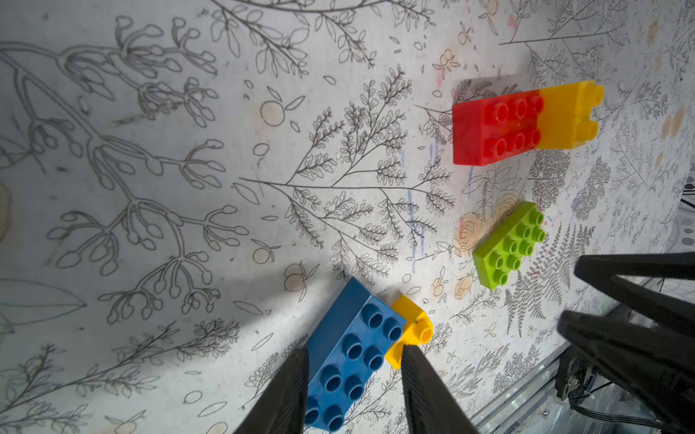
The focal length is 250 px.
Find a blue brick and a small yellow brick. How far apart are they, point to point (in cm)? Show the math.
Blue brick: pixel (353, 369), depth ≈ 11.9 cm
Small yellow brick: pixel (412, 329), depth ≈ 13.3 cm
Gap in the image plane ≈ 3.4 cm
Depth gap = 13.3 - 11.9 = 1.4 cm
Distance = √(gap in the image plane² + depth gap²) = √(3.4² + 1.4²) = 3.7 cm
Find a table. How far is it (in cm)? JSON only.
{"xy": [188, 187], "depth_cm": 8.8}
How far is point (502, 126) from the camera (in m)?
0.131
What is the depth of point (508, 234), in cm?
17.4
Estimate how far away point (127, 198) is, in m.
0.080
